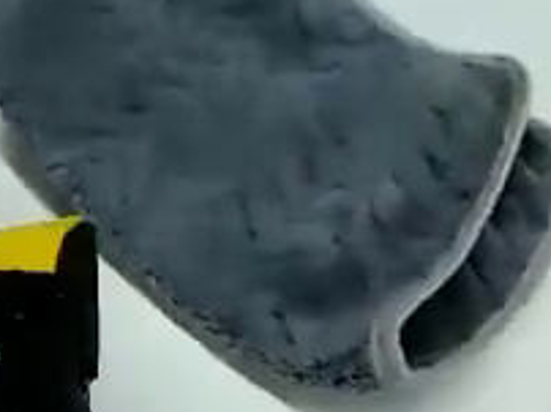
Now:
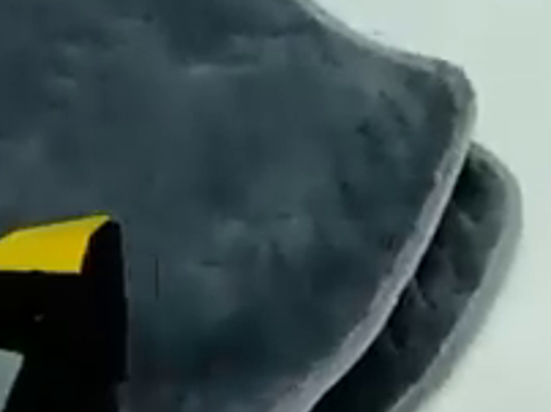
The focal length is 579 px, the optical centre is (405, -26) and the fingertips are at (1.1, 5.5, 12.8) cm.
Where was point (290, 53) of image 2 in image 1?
[368, 57]
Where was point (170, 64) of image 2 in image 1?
[265, 72]
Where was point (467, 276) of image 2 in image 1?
[538, 219]
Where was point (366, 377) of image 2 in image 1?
[456, 304]
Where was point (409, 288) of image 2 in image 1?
[487, 227]
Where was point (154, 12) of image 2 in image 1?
[247, 31]
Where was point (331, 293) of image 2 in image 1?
[419, 234]
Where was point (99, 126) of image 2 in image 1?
[205, 125]
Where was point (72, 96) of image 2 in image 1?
[180, 103]
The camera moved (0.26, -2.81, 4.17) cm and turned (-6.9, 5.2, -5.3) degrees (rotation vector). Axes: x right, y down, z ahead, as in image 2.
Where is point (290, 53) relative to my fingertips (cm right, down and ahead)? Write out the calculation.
Same point in image 1: (368, 57)
Lens distortion: small
Corrected for the turn = (368, 57) rotated by (6.9, -5.2, 5.3) degrees = (311, -19)
Disparity in y = -19 - 53 = -72 px
Pixels from centre = -19 - (-26) = 7 px
Depth = (focal length * move down - pixels from centre * move ahead) / disparity = (579 * (-2.81) - 7 * 4.17) / (-72) = (-1626.99 - 29.19) / (-72) = -1656.18 / (-72) = 23.0 cm
Right of the camera = (x - centre x) * depth / focal length = (290 - 405) * 23.0 / 579 = -4.6 cm
Down from the camera = (y - centre y) * depth / focal length = (53 - (-26)) * 23.0 / 579 = 3.1 cm
Offset = (right, down, depth) - fingertips = (-4.6, 3.1, 23.0) - (1.1, 5.5, 12.8) = (-5.7, -2.4, 10.2) cm
If I closed now, would that point be between the fingertips? no
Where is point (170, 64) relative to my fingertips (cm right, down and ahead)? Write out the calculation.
Same point in image 1: (265, 72)
Lens distortion: noticeable, but triangulation still works here
Corrected for the turn = (265, 72) rotated by (6.9, -5.2, 5.3) degrees = (205, -13)
Disparity in y = -13 - 64 = -77 px
Pixels from centre = -13 - (-26) = 13 px
Depth = (focal length * move down - pixels from centre * move ahead) / disparity = (579 * (-2.81) - 13 * 4.17) / (-77) = (-1626.99 - 54.21) / (-77) = -1681.2 / (-77) = 21.8 cm
Right of the camera: about -9.5 cm
Down from the camera: about 3.6 cm
Offset = (right, down, depth) - fingertips = (-9.5, 3.6, 21.8) - (1.1, 5.5, 12.8) = (-10.6, -1.9, 9.0) cm
If I closed now, would that point be between the fingertips? no
